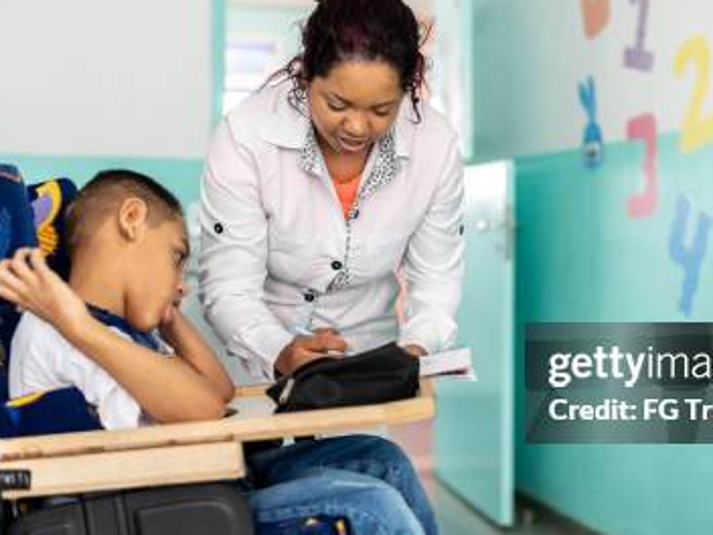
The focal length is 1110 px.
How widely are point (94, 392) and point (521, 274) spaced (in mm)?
2868

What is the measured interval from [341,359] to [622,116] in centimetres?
212

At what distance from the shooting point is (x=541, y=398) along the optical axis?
395 cm

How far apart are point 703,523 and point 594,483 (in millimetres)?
633

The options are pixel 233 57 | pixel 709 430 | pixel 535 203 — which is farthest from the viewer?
pixel 233 57

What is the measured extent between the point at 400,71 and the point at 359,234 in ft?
1.24

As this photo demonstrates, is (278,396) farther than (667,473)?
No

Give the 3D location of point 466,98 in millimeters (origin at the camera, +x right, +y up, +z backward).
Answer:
(473, 724, -4718)

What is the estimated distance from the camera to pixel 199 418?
1487mm

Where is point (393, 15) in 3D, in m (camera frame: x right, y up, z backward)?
(0.06, 0.40, -1.76)

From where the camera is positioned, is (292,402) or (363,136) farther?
(363,136)

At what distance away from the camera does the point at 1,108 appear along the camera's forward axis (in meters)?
4.41

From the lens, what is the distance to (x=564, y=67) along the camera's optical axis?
12.3 feet

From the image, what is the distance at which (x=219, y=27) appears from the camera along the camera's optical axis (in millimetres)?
4632

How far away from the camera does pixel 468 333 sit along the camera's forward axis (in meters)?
4.12

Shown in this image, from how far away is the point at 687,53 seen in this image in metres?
2.99

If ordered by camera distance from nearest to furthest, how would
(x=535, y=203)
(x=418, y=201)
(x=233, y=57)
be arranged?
(x=418, y=201)
(x=535, y=203)
(x=233, y=57)

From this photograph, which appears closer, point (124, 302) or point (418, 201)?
point (124, 302)

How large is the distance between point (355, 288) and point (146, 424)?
2.15 ft

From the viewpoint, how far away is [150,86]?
14.9ft

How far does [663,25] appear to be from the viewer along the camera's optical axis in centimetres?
311

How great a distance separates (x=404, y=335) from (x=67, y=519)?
0.83m

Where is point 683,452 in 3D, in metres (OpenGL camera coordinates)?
(0.91, -0.52, -3.06)
